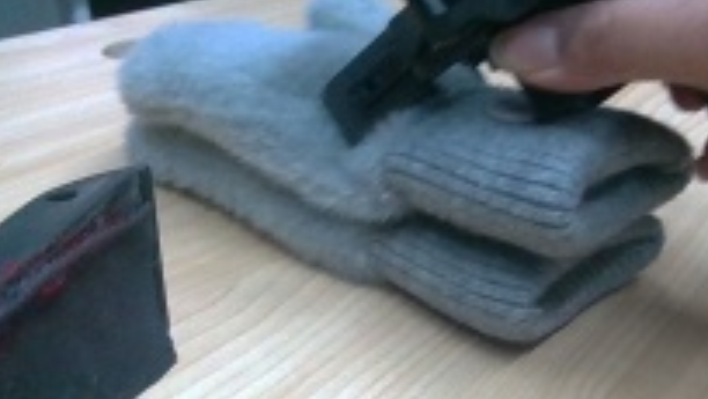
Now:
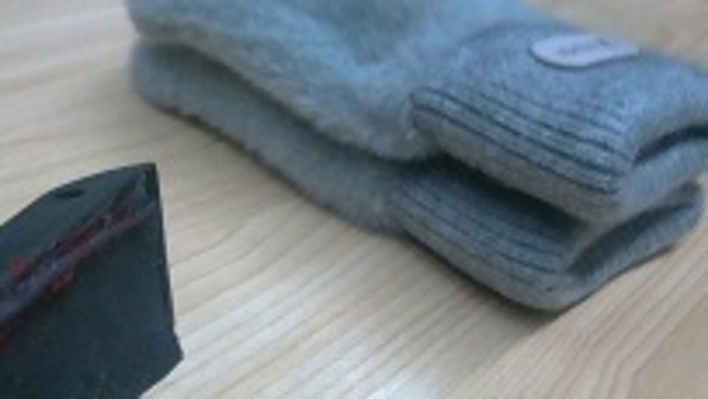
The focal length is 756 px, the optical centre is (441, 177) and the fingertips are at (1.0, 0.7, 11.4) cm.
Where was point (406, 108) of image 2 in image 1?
[378, 171]
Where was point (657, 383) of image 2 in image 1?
out of view
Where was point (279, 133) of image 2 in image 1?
[266, 200]
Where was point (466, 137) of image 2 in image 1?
[433, 192]
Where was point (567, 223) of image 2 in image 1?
[532, 261]
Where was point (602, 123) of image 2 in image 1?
[549, 166]
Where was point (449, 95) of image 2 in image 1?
[415, 156]
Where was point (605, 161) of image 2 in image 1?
[554, 199]
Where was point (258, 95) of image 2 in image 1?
[246, 167]
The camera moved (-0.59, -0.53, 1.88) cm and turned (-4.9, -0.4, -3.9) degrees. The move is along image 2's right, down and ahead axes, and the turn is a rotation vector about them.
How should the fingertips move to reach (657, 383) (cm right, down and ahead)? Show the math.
Same point in image 1: out of view, so can't triangulate
Depth by eye ≈ 19.0 cm
Right of the camera = (x - centre x) · depth / focal length = (657 - 441) · 19.0 / 756 = 5.4 cm
Down from the camera = (y - centre y) · depth / focal length = (383 - 177) · 19.0 / 756 = 5.2 cm
From the fingertips = (right, down, depth) - fingertips = (5.4, 5.2, 19.0) - (1.0, 0.7, 11.4) = (4.4, 4.5, 7.6) cm
Between the fingers? no
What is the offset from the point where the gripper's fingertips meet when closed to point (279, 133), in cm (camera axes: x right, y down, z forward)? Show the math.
Same point in image 1: (266, 200)
Lens distortion: small
With the camera's turn undone = (266, 200) rotated by (4.9, 0.4, 3.9) degrees = (272, 124)
Shift in y = 124 - 133 = -9 px, too small to triangulate
Depth by eye ≈ 25.4 cm
Right of the camera = (x - centre x) · depth / focal length = (279 - 441) · 25.4 / 756 = -5.4 cm
Down from the camera = (y - centre y) · depth / focal length = (133 - 177) · 25.4 / 756 = -1.5 cm
From the fingertips = (right, down, depth) - fingertips = (-5.4, -1.5, 25.4) - (1.0, 0.7, 11.4) = (-6.4, -2.2, 14.0) cm
Between the fingers? no
